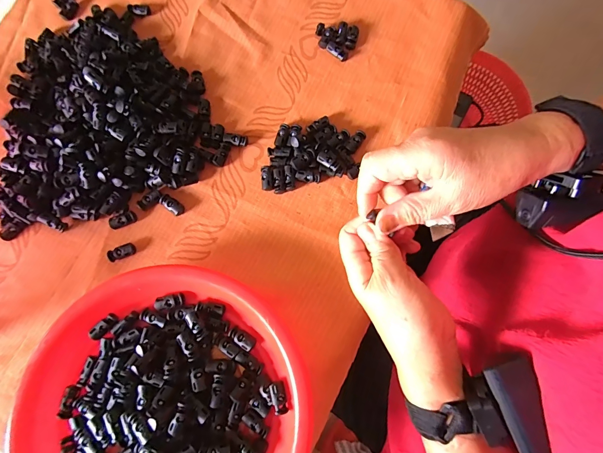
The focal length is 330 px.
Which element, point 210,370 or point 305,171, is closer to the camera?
point 210,370

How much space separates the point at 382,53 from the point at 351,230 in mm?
251

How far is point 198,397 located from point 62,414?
129 millimetres

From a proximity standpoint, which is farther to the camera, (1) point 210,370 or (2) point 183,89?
(2) point 183,89

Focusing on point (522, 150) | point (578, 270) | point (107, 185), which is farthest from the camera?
point (107, 185)

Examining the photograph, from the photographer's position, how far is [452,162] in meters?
0.231

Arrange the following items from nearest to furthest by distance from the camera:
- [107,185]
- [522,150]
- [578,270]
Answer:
1. [522,150]
2. [578,270]
3. [107,185]

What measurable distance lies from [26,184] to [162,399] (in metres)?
0.268

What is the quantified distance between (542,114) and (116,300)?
1.333 feet

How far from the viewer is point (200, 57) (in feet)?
1.356

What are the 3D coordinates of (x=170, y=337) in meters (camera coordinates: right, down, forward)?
(-0.125, 0.106, 0.319)

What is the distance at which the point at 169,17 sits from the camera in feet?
1.409

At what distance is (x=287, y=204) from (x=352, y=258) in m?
0.120

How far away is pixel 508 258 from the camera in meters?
0.321

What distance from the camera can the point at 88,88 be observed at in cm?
36.3

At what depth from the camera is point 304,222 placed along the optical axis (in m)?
0.366

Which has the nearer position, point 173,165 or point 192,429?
point 192,429

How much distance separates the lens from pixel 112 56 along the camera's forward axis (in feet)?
1.265

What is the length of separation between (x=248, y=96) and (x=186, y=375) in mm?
313

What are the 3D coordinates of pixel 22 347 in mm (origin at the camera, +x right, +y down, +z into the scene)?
(-285, 123, 341)

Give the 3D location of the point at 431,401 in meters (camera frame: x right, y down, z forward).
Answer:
(0.096, 0.130, 0.247)

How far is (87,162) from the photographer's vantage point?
0.353 metres

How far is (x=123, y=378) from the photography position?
0.296m
